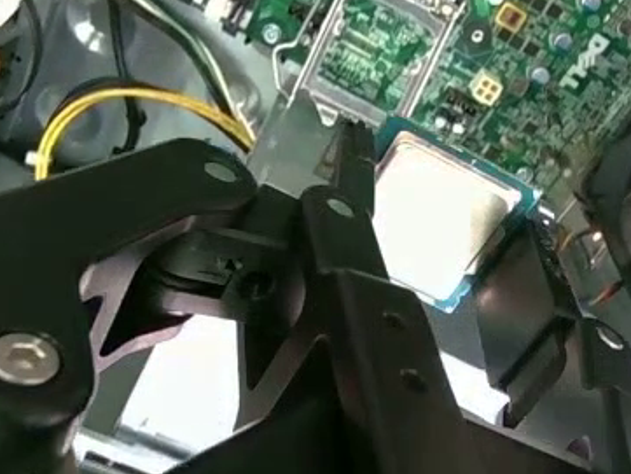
Say the depth of pixel (x=296, y=459).
A. 3.7 cm
B. 7.1 cm
Answer: B.
Say the depth of pixel (x=128, y=77).
A. 59.9 cm
B. 33.0 cm
Answer: B.
Say the depth of pixel (x=93, y=210).
A. 6.1 cm
B. 9.0 cm
Answer: B.
